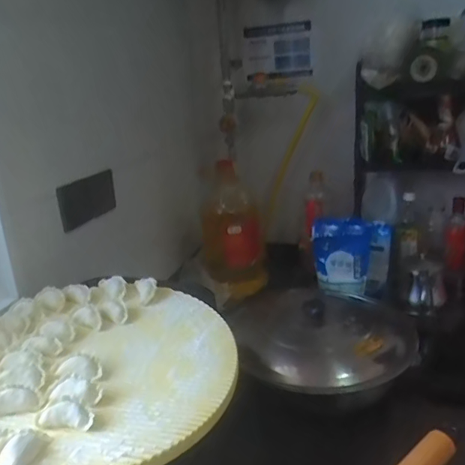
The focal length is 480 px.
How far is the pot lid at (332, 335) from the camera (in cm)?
83.3
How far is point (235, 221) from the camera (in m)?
1.18
